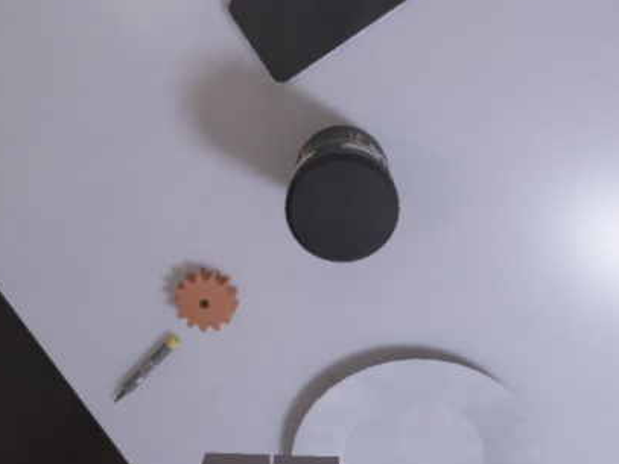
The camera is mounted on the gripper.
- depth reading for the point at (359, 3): 43.0 cm
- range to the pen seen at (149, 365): 54.2 cm
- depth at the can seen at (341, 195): 37.5 cm
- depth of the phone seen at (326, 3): 43.1 cm
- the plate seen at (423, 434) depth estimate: 56.1 cm
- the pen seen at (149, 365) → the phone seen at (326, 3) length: 34.6 cm
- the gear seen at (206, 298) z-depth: 50.9 cm
